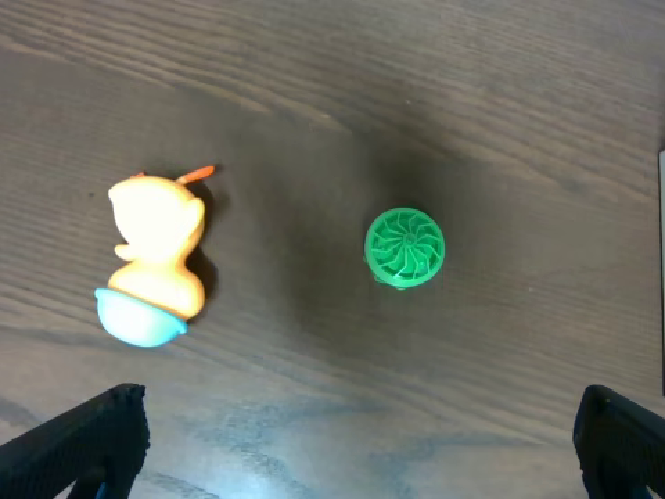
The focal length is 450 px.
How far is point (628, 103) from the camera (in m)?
0.361
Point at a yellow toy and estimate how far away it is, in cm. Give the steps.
Position in the image: (150, 300)
Endpoints: (146, 346), (159, 177)
Apparent size = √((159 - 146)² + (346 - 177)²) = 169 px
Physical size ≈ 10.0 cm
Depth = focal length · physical size / apparent size = 450 · 10.0 / 169 = 26.6 cm
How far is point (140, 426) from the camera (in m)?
0.097
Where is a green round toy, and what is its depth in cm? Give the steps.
Position in the image: (402, 240)
Endpoints: (404, 208), (404, 289)
Apparent size = 289 - 208 = 81 px
Physical size ≈ 5.2 cm
Depth = focal length · physical size / apparent size = 450 · 5.2 / 81 = 28.9 cm
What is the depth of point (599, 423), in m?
0.082
